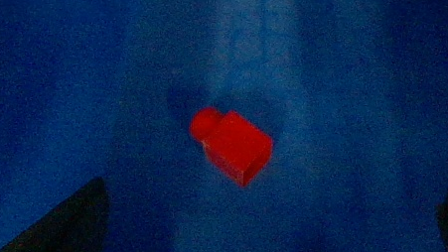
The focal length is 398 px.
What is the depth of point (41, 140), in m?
0.215
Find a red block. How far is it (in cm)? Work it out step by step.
Location: (233, 143)
Edges: (212, 129), (263, 168)
Size in pixels = √((263 - 212)² + (168 - 129)²) = 64 px
True size ≈ 4.6 cm
Depth = focal length × true size / size in pixels = 398 × 4.6 / 64 = 28.6 cm
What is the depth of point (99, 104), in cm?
29.0
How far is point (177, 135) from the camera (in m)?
0.310
